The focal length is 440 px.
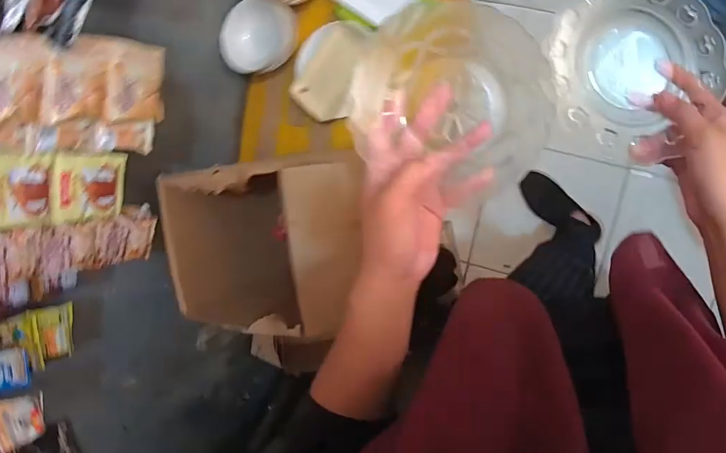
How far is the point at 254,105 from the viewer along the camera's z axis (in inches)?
40.78

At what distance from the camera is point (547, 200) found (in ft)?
3.84

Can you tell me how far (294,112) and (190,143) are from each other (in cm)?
26.7

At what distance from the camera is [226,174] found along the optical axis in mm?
599

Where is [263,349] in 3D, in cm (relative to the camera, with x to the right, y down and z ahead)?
(-31.6, 38.0, 129.8)

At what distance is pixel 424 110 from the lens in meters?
0.33

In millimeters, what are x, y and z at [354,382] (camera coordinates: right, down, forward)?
(-11, 127, 342)

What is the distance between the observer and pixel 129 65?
54.4cm

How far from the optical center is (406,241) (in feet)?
0.98

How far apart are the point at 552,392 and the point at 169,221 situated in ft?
2.06

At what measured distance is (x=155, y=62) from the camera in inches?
22.96

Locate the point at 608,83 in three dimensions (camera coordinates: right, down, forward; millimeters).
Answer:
(189, -110, 289)

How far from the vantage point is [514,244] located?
122.5cm

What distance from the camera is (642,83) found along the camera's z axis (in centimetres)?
28.5
